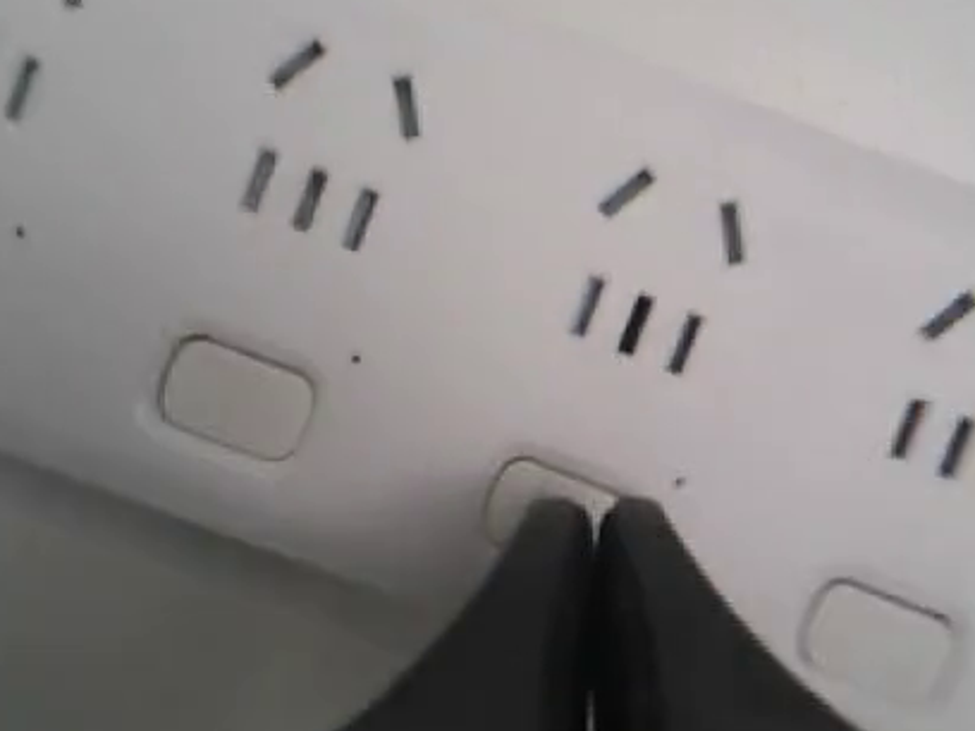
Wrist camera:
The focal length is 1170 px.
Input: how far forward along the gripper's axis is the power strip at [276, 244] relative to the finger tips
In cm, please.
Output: About 3.3 centimetres.
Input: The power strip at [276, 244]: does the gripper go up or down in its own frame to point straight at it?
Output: Shift up.
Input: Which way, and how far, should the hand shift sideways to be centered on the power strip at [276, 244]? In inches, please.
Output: Should be 1.5 inches to the left.
